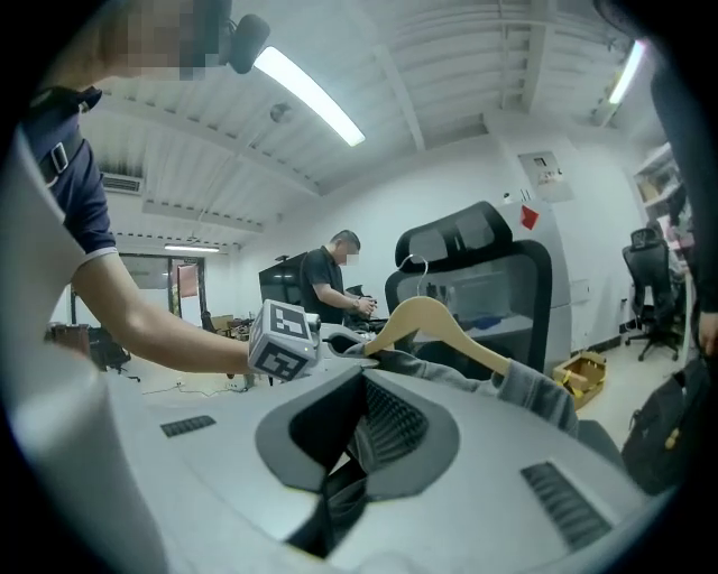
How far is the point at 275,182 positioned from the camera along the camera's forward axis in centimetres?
217.2

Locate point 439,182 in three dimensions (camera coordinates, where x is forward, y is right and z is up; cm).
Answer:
(173.0, 91.9, 121.7)

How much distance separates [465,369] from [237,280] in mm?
5029

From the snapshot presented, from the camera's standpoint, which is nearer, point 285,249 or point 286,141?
point 286,141

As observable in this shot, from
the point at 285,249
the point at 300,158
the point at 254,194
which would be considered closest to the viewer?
the point at 300,158

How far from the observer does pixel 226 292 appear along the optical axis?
3761mm

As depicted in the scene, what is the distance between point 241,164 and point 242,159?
1.077ft

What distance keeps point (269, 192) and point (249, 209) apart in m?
0.65

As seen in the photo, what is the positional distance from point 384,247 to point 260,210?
8.155ft

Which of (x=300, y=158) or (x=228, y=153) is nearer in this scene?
(x=228, y=153)

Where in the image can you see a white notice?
[549, 167]

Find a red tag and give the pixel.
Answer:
(528, 214)

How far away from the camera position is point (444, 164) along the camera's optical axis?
1683mm

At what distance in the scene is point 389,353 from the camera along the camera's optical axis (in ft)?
0.85

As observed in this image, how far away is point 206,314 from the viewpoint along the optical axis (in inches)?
105.15

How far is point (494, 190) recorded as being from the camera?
4.687 feet

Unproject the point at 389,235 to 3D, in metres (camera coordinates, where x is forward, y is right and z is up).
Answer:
(2.040, 0.348, 0.603)

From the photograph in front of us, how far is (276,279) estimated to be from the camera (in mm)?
2465

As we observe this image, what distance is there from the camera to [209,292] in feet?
11.17
